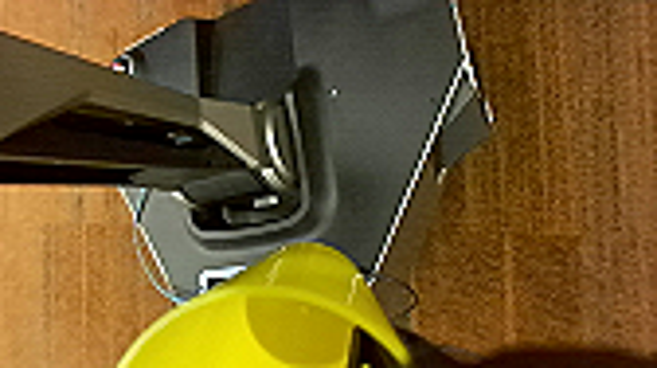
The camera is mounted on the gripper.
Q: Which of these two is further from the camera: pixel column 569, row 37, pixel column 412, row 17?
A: pixel column 569, row 37
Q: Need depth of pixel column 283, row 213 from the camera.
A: 53.5 centimetres
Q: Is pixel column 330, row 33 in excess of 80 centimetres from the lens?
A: no
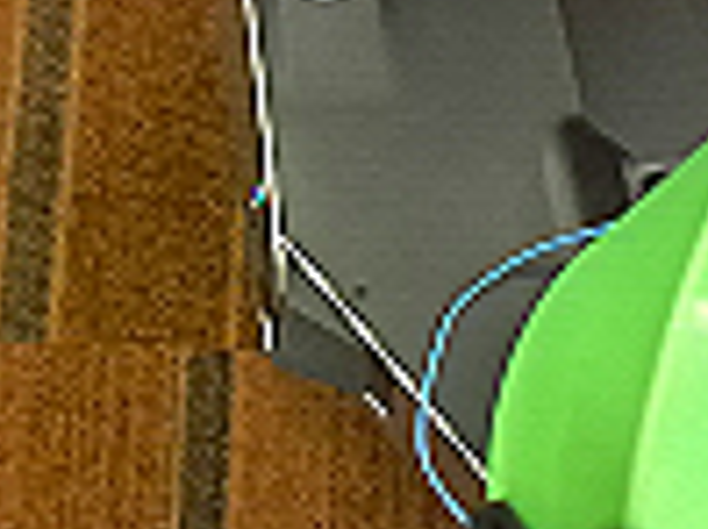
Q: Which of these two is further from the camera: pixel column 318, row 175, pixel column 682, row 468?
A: pixel column 318, row 175
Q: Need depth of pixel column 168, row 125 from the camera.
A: 72.8 centimetres
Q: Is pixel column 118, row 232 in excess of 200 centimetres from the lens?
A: no
